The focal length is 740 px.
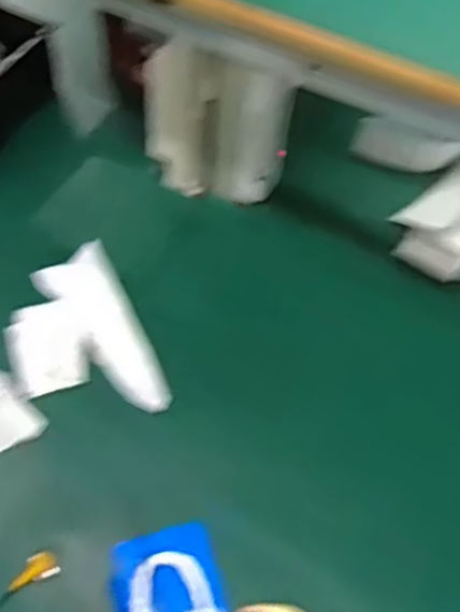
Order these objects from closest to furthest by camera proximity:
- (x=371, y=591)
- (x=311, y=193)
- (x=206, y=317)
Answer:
(x=371, y=591)
(x=206, y=317)
(x=311, y=193)

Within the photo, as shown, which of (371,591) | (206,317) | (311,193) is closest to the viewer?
(371,591)

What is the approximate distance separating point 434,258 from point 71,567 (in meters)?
0.549

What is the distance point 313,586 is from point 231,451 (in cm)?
14.2

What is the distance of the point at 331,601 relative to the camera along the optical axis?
2.542ft

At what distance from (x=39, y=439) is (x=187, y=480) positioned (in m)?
0.163

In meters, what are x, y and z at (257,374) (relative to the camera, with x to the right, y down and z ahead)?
(0.027, 0.070, 0.843)

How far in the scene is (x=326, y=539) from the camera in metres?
0.793

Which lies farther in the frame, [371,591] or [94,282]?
[94,282]

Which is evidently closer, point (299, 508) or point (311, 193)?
point (299, 508)

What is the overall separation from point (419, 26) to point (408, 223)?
0.934ft

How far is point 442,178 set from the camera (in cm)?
101.3

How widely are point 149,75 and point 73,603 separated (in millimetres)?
572

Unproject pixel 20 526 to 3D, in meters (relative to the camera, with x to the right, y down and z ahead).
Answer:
(-0.212, 0.218, 0.769)

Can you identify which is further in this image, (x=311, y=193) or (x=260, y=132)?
(x=311, y=193)

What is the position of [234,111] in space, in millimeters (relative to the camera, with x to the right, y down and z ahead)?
(6, -219, 814)

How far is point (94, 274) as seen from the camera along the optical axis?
2.965ft

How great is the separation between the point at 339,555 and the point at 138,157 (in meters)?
0.589

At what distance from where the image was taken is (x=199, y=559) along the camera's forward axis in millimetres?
629

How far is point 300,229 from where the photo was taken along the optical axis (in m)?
0.961

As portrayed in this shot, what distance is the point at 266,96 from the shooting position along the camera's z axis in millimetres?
789

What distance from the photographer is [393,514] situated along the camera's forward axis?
2.599ft

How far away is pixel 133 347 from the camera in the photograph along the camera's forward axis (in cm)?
86.2
